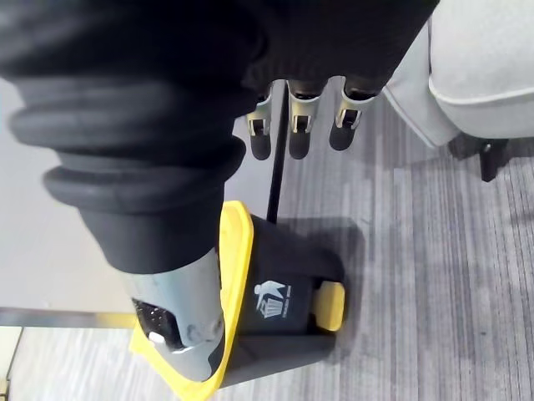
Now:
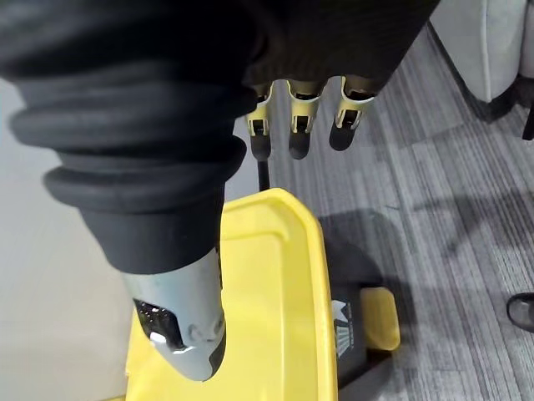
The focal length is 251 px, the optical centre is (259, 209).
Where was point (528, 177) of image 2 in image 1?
[476, 215]
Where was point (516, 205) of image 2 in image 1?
[459, 237]
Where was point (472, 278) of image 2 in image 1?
[407, 290]
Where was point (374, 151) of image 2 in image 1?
[364, 169]
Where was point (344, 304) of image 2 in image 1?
[283, 286]
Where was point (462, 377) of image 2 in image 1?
[381, 364]
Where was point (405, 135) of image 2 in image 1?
[391, 159]
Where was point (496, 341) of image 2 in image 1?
[412, 342]
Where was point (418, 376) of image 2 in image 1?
[350, 355]
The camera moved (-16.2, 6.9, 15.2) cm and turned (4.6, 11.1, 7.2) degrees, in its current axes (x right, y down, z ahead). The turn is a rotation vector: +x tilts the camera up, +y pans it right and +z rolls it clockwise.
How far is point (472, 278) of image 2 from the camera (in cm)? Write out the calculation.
In image 1: (407, 290)
Lens distortion: small
Without the rotation = (407, 290) rotated by (-4.6, -11.1, -7.2) degrees = (360, 289)
Shift in x = 360 - 472 = -112 px
Pixels from centre = 360 - 259 = 101 px
Depth = (focal length * move right - pixels from centre * move ahead) / shift = (251 * (-16.2) - 101 * 15.2) / (-112) = (-4066.2 - 1535.2) / (-112) = -5601.4 / (-112) = 50.0 cm
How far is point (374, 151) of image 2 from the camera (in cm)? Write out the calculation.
In image 1: (364, 169)
Lens distortion: small
Without the rotation = (364, 169) rotated by (-4.6, -11.1, -7.2) degrees = (306, 182)
Shift in x = 306 - 374 = -68 px
Pixels from centre = 306 - 259 = 47 px
Depth = (focal length * move right - pixels from centre * move ahead) / shift = (251 * (-16.2) - 47 * 15.2) / (-68) = (-4066.2 - 714.4) / (-68) = -4780.6 / (-68) = 70.3 cm
